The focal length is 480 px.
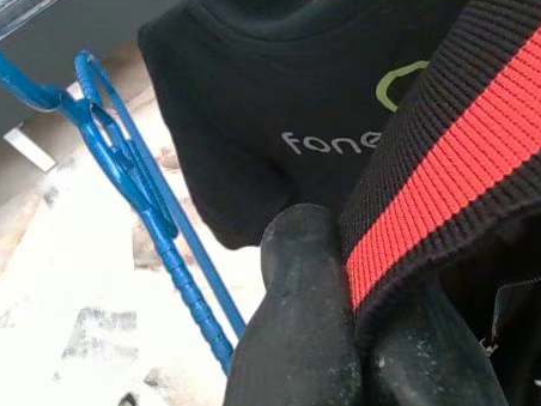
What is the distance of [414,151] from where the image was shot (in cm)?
6.6

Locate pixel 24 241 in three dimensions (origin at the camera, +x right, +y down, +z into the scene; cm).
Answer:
(-61.1, 9.7, 122.6)

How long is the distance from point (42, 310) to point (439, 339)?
1.20 meters

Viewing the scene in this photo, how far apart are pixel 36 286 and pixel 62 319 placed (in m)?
0.12

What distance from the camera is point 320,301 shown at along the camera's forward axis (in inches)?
2.48

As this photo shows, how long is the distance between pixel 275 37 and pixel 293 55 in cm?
1.7

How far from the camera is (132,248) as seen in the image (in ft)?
3.69

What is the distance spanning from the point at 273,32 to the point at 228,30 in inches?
1.28

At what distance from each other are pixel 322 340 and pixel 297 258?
16 millimetres

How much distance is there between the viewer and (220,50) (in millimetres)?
342

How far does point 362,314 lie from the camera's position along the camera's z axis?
2.42 inches

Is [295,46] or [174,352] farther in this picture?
[174,352]

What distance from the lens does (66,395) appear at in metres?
0.98

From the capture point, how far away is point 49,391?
998 mm

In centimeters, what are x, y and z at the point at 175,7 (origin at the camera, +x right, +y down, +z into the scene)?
(-6.5, -13.3, 33.4)

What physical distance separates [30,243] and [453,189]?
4.311 feet

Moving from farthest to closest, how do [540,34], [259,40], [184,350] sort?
1. [184,350]
2. [259,40]
3. [540,34]

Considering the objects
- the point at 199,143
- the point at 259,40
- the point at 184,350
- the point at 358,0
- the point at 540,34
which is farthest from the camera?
the point at 184,350

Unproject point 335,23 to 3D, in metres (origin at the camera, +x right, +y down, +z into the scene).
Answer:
(0.039, -0.108, 0.288)

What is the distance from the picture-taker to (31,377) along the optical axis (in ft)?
3.37

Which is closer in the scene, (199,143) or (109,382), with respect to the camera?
(199,143)

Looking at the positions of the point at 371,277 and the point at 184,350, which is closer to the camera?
the point at 371,277

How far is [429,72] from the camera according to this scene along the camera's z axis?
68mm
